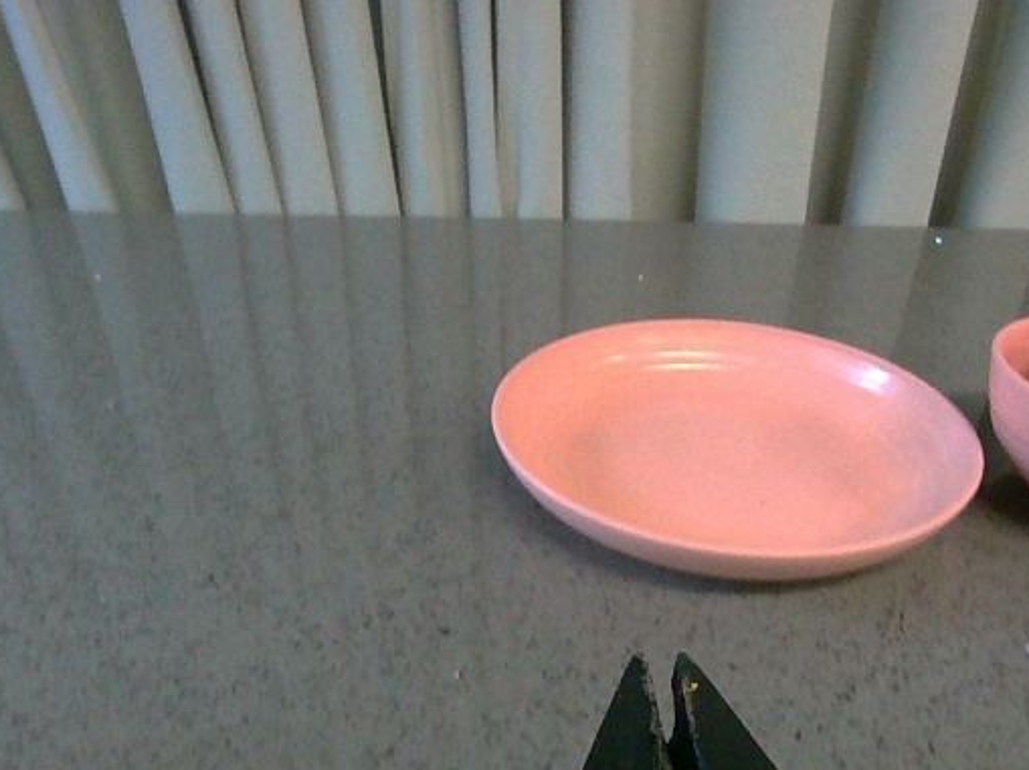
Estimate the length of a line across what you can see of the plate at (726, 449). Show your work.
Actual size ~ 18.0 cm
Edges: (492, 423), (978, 477)
Size in the image = sqrt((978 - 492)**2 + (477 - 423)**2) = 489 px
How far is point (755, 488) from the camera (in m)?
0.32
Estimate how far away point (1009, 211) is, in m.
0.68
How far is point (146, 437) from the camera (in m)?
0.36
